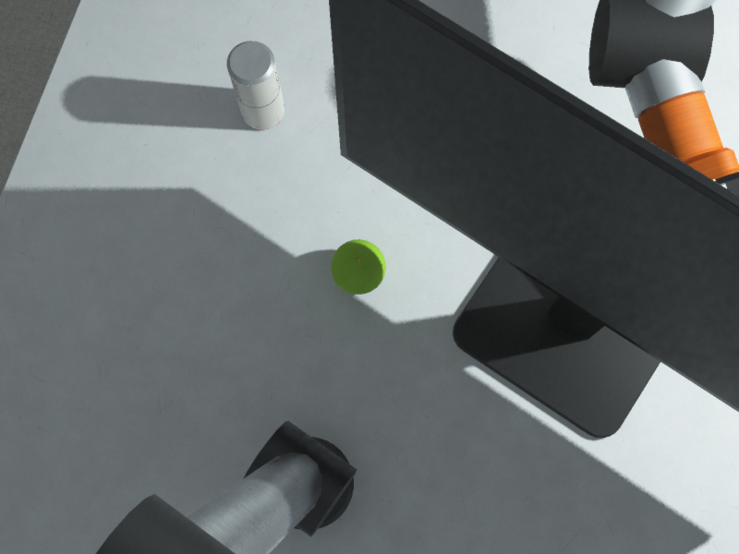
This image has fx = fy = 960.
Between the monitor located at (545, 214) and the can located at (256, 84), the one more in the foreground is the monitor.
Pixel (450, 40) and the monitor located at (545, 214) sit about 0.221 m from each other.
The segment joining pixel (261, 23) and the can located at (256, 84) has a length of 0.194 m.
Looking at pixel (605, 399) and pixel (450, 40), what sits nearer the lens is pixel (450, 40).
